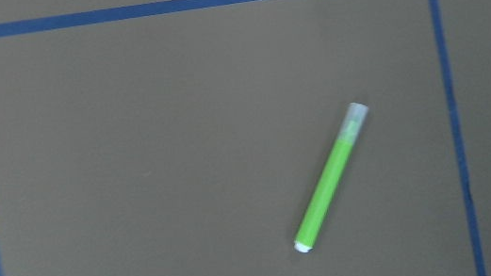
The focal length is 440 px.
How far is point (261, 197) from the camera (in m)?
0.381
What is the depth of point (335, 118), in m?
0.398
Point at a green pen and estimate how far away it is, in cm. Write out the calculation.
Location: (315, 214)
Endpoints: (300, 252), (359, 104)
Apparent size = √((359 - 300)² + (252 - 104)²) = 159 px
True size ≈ 14.2 cm
Depth = focal length × true size / apparent size = 440 × 14.2 / 159 = 39.3 cm
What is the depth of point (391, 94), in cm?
41.1
